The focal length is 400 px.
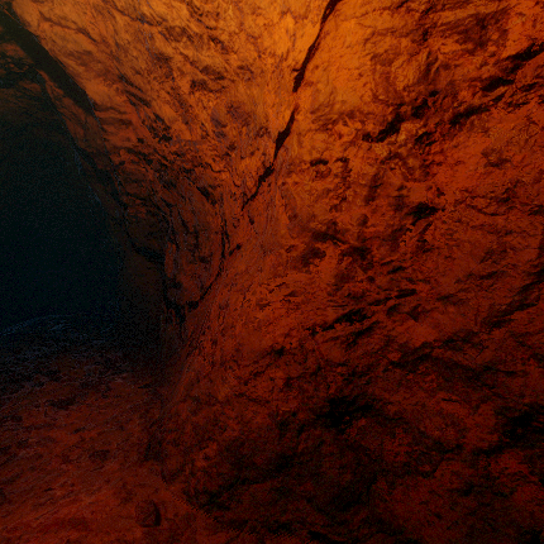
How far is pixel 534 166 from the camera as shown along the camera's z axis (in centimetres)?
165

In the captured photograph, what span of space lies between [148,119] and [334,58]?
2620 mm

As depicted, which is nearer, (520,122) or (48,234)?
(520,122)

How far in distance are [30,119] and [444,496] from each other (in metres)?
6.19

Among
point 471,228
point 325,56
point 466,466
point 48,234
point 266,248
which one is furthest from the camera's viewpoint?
point 48,234

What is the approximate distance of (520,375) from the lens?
161 cm

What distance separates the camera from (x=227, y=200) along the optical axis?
3.44 meters

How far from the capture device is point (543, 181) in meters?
1.63

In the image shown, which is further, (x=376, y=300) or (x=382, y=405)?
(x=376, y=300)

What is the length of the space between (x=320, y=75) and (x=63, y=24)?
3.20 meters

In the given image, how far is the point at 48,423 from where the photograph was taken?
2.97 meters

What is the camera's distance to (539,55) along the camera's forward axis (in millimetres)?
1573

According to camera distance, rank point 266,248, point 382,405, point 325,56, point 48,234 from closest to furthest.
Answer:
point 382,405 < point 325,56 < point 266,248 < point 48,234

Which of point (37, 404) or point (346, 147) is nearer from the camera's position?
point (346, 147)

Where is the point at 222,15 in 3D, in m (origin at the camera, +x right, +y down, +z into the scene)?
(-0.36, -1.79, 2.81)

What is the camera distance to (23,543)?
1.74 metres

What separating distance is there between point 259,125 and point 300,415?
1.92 meters

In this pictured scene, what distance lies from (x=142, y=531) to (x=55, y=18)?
445cm

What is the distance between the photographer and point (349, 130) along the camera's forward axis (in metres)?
2.04

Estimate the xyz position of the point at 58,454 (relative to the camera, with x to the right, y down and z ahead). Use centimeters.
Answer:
(-139, 119, 251)

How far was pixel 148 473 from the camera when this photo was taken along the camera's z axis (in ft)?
7.34

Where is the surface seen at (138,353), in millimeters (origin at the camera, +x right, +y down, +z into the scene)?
(-1477, 894, 4316)

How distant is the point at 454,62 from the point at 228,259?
6.39 ft
